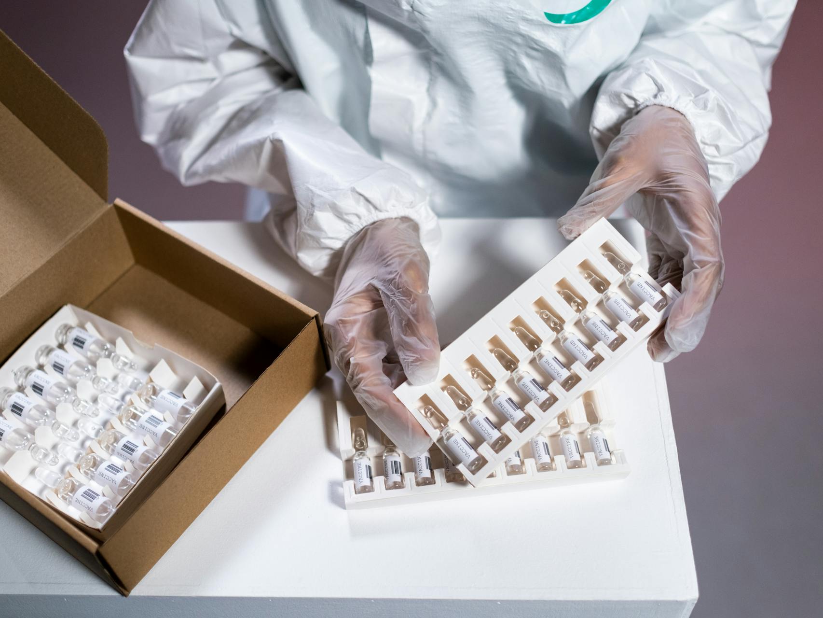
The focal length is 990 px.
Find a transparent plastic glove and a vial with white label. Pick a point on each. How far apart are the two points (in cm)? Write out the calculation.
Transparent plastic glove: at (665, 215), depth ≈ 70.8 cm
Vial with white label: at (13, 436), depth ≈ 67.6 cm
Offset across the image ≈ 47.7 cm
Depth offset = 70.8 - 67.6 = 3.2 cm
Total distance = √(offset across the image² + depth offset²) = √(47.7² + 3.2²) = 47.8 cm
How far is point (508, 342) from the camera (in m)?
0.643
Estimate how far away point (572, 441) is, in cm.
66.1
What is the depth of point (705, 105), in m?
0.719
